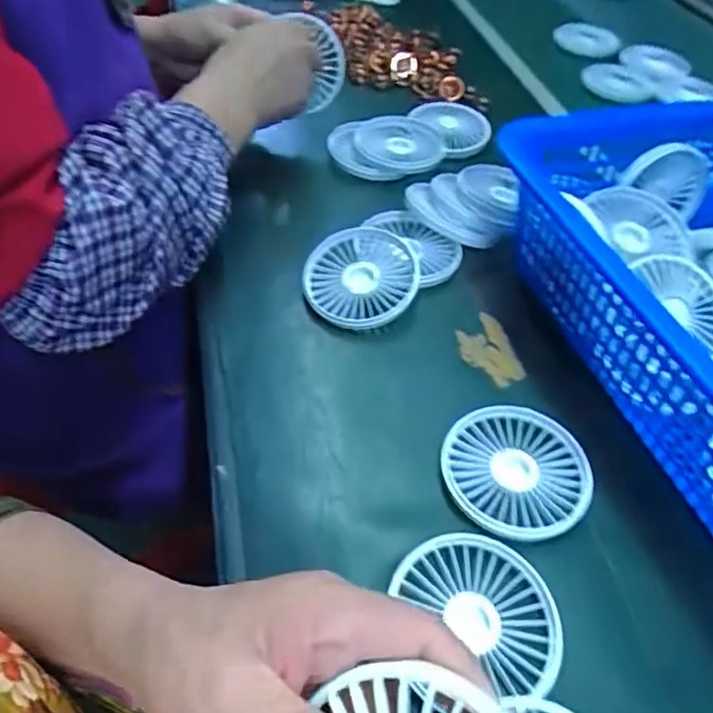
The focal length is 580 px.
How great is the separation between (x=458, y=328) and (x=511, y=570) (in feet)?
0.648

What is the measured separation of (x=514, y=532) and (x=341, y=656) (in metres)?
0.176

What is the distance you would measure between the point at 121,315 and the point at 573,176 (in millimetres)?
367

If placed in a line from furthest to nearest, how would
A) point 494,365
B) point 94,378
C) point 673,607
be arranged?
point 94,378, point 494,365, point 673,607

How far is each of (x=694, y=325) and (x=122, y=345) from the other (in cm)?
44.5

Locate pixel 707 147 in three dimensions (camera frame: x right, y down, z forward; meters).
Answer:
(0.305, -0.182, 0.501)

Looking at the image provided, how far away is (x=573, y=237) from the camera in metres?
0.383

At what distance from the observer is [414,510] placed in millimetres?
351

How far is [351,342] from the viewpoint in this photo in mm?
436

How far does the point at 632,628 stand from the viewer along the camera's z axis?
0.314 meters

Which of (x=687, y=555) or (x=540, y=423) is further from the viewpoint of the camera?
(x=540, y=423)

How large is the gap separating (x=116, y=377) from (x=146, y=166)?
0.697 ft

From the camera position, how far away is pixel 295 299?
45.1cm

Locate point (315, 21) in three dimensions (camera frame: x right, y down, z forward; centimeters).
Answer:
(-3.6, -28.8, 49.6)

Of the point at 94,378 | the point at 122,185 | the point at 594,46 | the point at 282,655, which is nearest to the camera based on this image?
the point at 282,655

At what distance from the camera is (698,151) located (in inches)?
18.98

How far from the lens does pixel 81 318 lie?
0.356 m

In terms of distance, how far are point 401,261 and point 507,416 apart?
155mm

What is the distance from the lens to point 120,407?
0.524m

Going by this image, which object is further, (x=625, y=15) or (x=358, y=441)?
(x=625, y=15)

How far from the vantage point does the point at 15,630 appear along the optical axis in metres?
0.238

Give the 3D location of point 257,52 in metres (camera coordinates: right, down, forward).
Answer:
(-0.092, -0.282, 0.537)

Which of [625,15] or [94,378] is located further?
[625,15]
